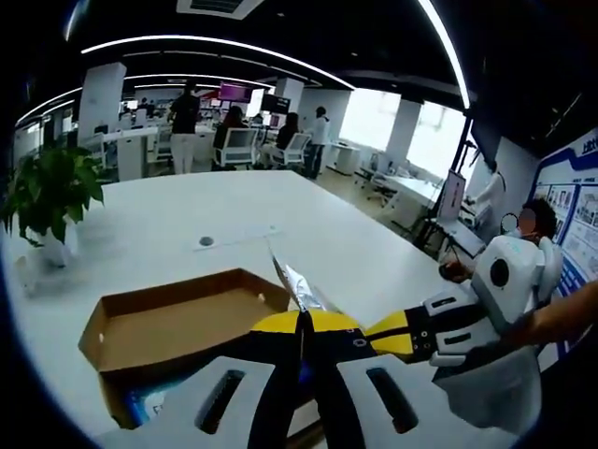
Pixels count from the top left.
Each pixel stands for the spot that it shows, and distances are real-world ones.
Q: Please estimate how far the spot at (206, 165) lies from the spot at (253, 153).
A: 79.0cm
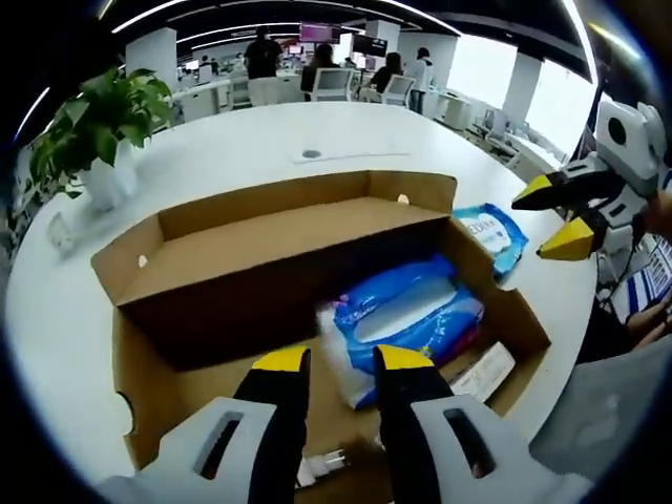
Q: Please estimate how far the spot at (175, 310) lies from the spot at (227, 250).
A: 6.4cm
